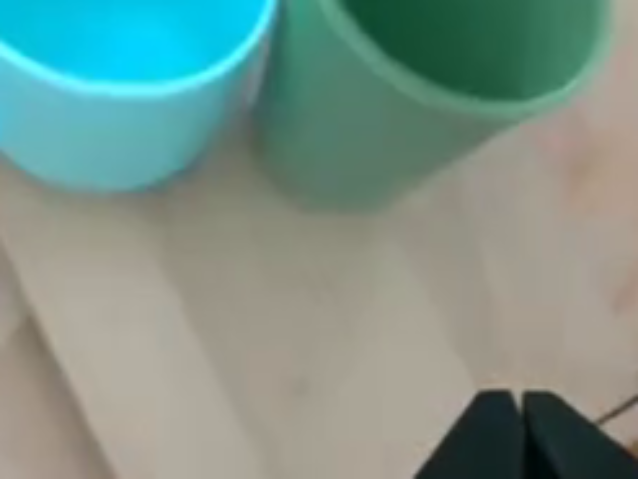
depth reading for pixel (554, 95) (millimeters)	229
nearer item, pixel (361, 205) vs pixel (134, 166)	pixel (134, 166)
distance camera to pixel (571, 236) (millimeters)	371
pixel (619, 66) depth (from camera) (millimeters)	456
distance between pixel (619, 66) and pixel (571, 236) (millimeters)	131
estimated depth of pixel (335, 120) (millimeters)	262
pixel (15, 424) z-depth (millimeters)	334
